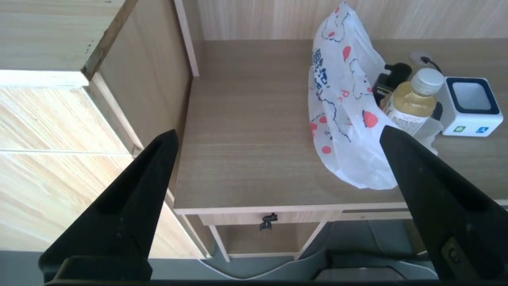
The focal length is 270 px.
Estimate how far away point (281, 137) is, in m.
0.53
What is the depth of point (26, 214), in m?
0.63
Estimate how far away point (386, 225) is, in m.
1.15
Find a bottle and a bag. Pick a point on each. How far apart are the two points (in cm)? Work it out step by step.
Bottle: at (411, 102), depth ≈ 39.8 cm
Bag: at (350, 120), depth ≈ 43.3 cm
Offset across the image ≈ 8.2 cm
Depth offset = 43.3 - 39.8 = 3.5 cm
Straight-line distance = sqrt(offset across the image^2 + depth offset^2) = sqrt(8.2^2 + 3.5^2) = 8.9 cm
